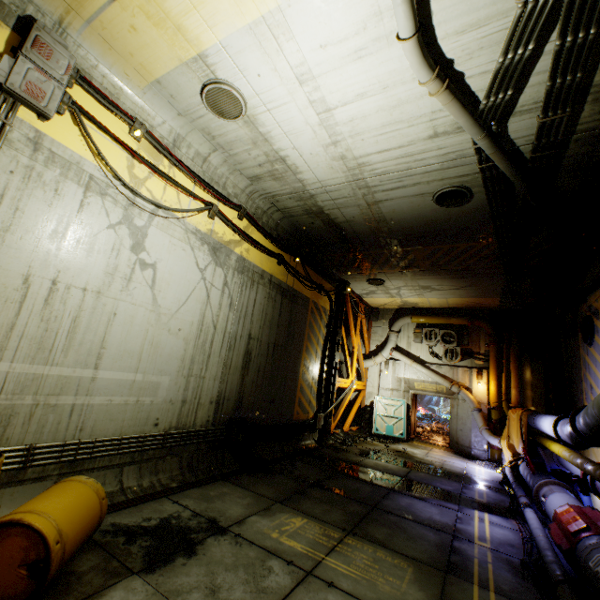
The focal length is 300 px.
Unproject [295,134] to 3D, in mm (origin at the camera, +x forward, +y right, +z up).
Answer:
(6105, -86, 3368)

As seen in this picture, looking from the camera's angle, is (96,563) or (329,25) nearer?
(96,563)

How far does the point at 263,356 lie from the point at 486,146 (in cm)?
728

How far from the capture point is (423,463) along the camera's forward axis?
11.1m

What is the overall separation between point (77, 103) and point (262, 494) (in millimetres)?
7736

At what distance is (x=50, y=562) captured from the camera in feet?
9.12

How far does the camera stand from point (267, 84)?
5133 millimetres

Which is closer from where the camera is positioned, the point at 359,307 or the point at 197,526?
the point at 197,526

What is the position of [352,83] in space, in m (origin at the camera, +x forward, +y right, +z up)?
(4.90, 0.85, 3.53)

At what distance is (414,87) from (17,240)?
637 centimetres

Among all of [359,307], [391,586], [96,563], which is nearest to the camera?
[96,563]

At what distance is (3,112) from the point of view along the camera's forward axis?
4.04 m

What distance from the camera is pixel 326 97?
5191mm

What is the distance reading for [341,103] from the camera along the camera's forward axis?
17.3 feet

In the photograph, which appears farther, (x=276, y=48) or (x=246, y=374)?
(x=246, y=374)

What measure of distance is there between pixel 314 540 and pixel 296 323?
6648 mm

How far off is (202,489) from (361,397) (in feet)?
39.9

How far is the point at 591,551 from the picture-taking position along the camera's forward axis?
4289mm

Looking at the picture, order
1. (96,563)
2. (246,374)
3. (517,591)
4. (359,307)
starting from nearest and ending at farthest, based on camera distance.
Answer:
(96,563) < (517,591) < (246,374) < (359,307)

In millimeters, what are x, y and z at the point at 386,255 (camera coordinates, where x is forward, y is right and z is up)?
(11016, 3184, 1635)

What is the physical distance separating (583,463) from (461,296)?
10.1 m

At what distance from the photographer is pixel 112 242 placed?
5285 mm

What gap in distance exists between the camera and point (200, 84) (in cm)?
532
